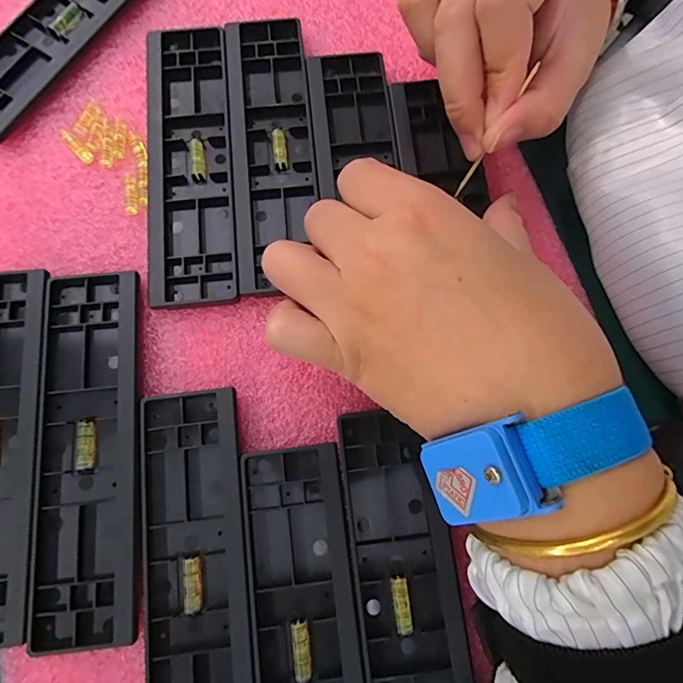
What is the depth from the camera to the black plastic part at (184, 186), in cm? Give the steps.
Edge pixels: (191, 30), (193, 305)
Actual size across the line of sight: about 14.3 cm
Size in the image = sqrt((193 - 191)^2 + (305 - 30)^2) = 275 px
Focal length: about 450 px
Distance from the camera = focal length * actual size / size in the image = 450 * 14.3 / 275 = 23.4 cm
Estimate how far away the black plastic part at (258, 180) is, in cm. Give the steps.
Edge pixels: (258, 22), (272, 292)
Actual size across the line of sight: about 14.2 cm
Size in the image = sqrt((272 - 258)^2 + (292 - 22)^2) = 270 px
Distance from the camera = focal length * actual size / size in the image = 450 * 14.2 / 270 = 23.7 cm
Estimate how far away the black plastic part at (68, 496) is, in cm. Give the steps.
Edge pixels: (82, 276), (82, 649)
Actual size across the line of sight: about 16.6 cm
Size in the image = 649 - 276 = 373 px
Distance from the camera = focal length * actual size / size in the image = 450 * 16.6 / 373 = 20.0 cm
